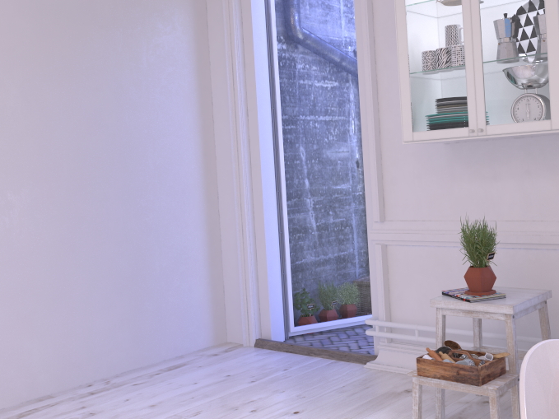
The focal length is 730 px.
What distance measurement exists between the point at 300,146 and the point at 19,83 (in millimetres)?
1833

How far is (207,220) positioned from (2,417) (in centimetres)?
174

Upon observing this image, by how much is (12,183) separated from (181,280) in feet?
4.15

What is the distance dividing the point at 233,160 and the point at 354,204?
93 cm

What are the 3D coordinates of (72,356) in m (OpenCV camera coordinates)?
(-1.15, 0.82, 4.22)

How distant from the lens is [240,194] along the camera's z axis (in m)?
4.81

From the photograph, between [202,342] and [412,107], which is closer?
[412,107]

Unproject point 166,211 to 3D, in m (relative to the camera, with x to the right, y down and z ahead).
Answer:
(-0.71, 0.01, 4.68)

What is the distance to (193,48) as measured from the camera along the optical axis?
15.9ft

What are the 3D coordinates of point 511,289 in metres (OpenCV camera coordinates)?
(1.07, 0.37, 3.31)

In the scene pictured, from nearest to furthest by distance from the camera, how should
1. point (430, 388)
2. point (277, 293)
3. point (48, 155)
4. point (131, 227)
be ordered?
1. point (430, 388)
2. point (48, 155)
3. point (131, 227)
4. point (277, 293)

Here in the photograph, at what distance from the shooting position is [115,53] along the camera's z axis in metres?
4.42

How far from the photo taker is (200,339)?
4880 millimetres

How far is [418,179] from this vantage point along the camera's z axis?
388 centimetres

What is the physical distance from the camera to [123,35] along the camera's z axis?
446 cm

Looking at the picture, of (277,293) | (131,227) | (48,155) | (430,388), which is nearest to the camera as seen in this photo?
(430,388)

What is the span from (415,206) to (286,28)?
67.3 inches

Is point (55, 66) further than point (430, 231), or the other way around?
point (55, 66)

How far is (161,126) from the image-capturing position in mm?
4658

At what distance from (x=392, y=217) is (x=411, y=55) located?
1.00 meters

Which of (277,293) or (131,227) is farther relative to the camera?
(277,293)

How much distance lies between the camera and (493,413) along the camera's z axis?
9.32 ft

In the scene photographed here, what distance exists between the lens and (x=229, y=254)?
497 cm
